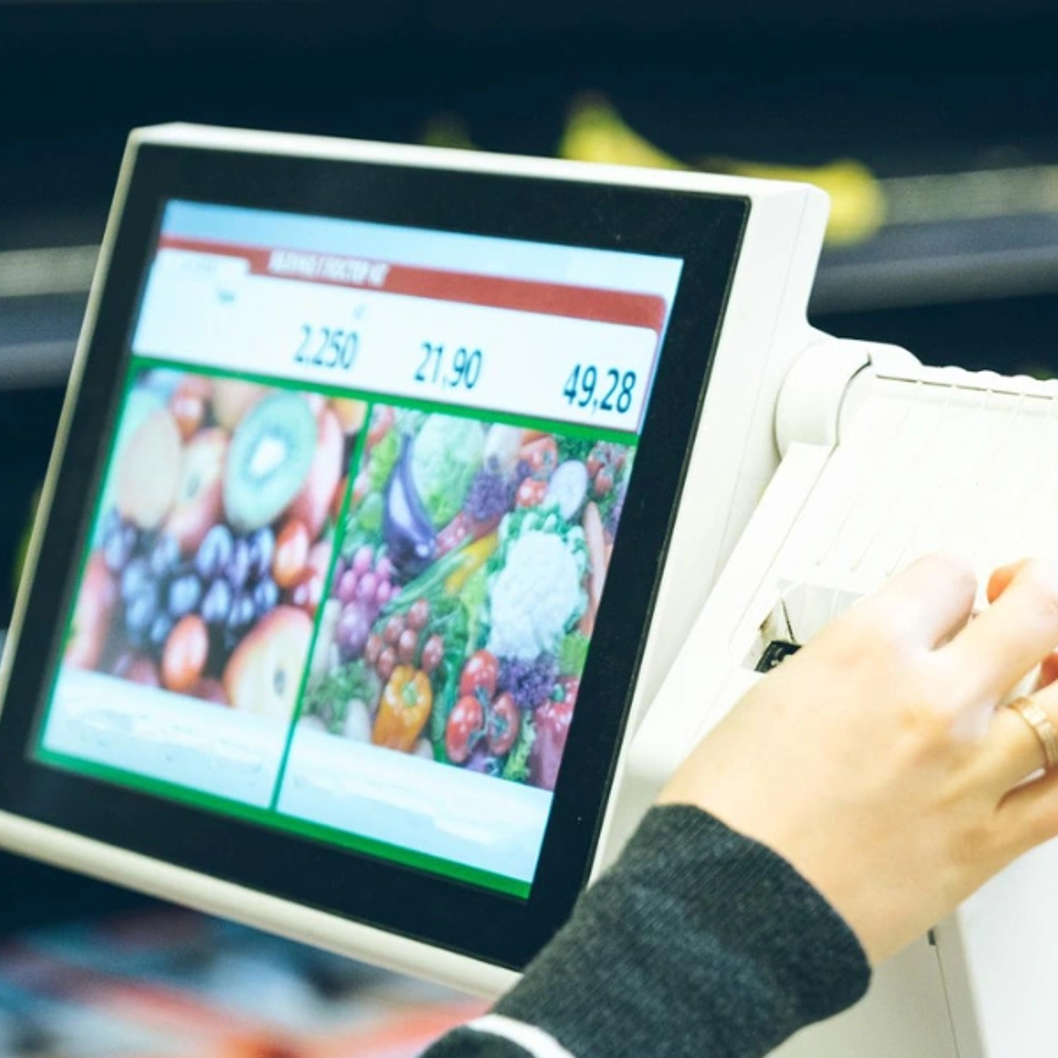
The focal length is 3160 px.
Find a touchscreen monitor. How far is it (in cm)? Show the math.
Location: (360, 532)
Edge pixels: (213, 900), (506, 171)
Span in pixels = √((506 - 213)² + (900 - 171)²) = 786 px
Physical span ≈ 23.0 cm
Distance = focal length × physical span / span in pixels = 3160 × 23.0 / 786 = 92.5 cm
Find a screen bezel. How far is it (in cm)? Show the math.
Location: (620, 601)
Edge pixels: (245, 886), (518, 176)
Span in pixels = √((518 - 245)² + (886 - 176)²) = 761 px
Physical span ≈ 22.0 cm
Distance = focal length × physical span / span in pixels = 3160 × 22.0 / 761 = 91.4 cm
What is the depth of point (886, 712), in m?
0.770
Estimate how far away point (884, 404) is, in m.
0.870
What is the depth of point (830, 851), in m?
0.765
